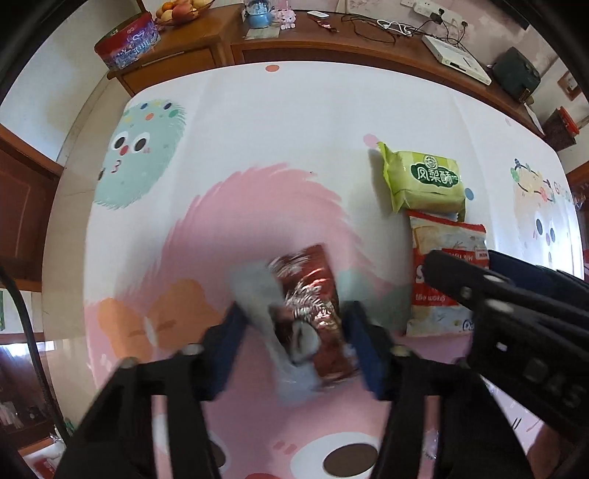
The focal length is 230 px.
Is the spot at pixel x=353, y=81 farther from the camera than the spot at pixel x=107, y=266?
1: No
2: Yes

2

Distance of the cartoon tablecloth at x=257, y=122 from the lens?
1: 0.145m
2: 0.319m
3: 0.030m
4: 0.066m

1

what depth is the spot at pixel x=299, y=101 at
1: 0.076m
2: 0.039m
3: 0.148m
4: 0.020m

3

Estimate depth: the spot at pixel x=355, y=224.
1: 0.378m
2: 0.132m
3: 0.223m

2

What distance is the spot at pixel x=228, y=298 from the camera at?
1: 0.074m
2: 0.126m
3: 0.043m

2

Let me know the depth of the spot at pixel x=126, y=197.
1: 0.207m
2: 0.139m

2

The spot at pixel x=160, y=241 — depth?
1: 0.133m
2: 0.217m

1

